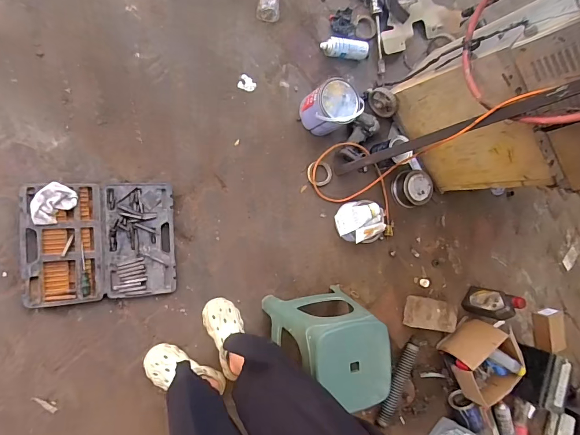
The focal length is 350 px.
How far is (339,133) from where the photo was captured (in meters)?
1.351

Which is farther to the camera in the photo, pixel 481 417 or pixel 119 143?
pixel 481 417

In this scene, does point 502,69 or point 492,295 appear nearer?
point 502,69

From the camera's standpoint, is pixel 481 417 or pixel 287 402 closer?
pixel 287 402

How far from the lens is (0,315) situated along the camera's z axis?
3.107 ft

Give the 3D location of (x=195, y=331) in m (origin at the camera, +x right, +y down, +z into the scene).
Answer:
(-0.310, 0.372, 1.142)

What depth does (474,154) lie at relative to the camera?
124.8 cm

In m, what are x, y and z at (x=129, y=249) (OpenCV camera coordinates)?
(-0.486, 0.097, 1.055)

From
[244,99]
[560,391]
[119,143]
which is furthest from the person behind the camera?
[560,391]

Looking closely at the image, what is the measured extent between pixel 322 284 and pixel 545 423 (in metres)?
1.398

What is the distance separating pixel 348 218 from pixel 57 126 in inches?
37.98

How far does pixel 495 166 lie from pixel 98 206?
1.294m

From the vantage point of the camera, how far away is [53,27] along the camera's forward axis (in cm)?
100.5

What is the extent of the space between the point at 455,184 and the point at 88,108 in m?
1.346

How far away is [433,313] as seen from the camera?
57.64 inches

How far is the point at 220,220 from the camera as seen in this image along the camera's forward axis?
118.9cm

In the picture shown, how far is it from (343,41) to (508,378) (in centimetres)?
151.5

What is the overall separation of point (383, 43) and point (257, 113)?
577 mm

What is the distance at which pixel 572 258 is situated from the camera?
1.899m

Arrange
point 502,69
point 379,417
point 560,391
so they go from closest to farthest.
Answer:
point 502,69, point 379,417, point 560,391

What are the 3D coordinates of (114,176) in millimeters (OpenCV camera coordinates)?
(-535, -125, 1059)

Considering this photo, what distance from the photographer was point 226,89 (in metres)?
1.201

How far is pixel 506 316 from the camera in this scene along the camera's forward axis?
1.437m
